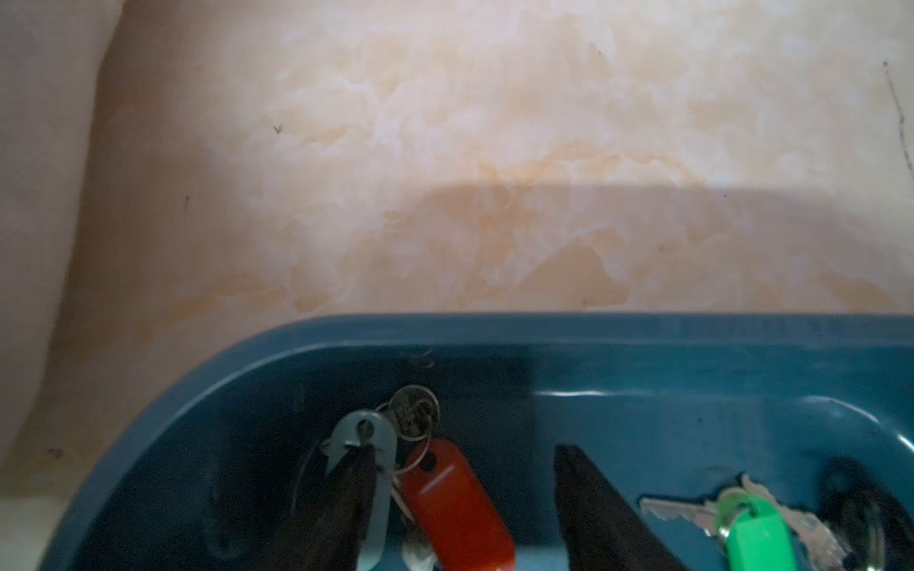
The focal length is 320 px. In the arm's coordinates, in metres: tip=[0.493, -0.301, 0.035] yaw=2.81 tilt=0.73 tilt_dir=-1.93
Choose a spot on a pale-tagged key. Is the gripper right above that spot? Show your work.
Pale-tagged key: at (369, 435)
Where the gripper would land: (461, 452)
Error right in the image ~ -0.031 m
Error up in the image ~ 0.006 m
Image right, in the arm's axes = (cos(yaw), sin(yaw)) = (cos(2.81), sin(2.81)) = (-0.946, 0.326)
Image up, in the arm's axes = (-sin(yaw), cos(yaw)) = (-0.326, -0.946)
Move = error right * image right + error up * image up = -0.031 * (-0.946, 0.326) + 0.006 * (-0.326, -0.946) = (0.027, -0.016) m
New position = tip + move = (0.493, -0.301) + (0.027, -0.016) = (0.520, -0.317) m
Length of the move = sqrt(0.027**2 + (-0.016)**2) = 0.031 m
Lined up (within 0.02 m)? 0.031 >= 0.02, so no
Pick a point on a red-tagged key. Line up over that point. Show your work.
Red-tagged key: at (454, 504)
Where the gripper would land: (461, 452)
Error right in the image ~ -0.002 m
Error up in the image ~ -0.013 m
Image right, in the arm's axes = (cos(yaw), sin(yaw)) = (cos(2.81), sin(2.81)) = (-0.946, 0.326)
Image up, in the arm's axes = (-sin(yaw), cos(yaw)) = (-0.326, -0.946)
Move = error right * image right + error up * image up = -0.002 * (-0.946, 0.326) + (-0.013) * (-0.326, -0.946) = (0.006, 0.012) m
New position = tip + move = (0.493, -0.301) + (0.006, 0.012) = (0.499, -0.289) m
Length of the move = sqrt(0.006**2 + 0.012**2) = 0.013 m
Lined up to begin with (within 0.02 m)? 0.013 < 0.02, so yes
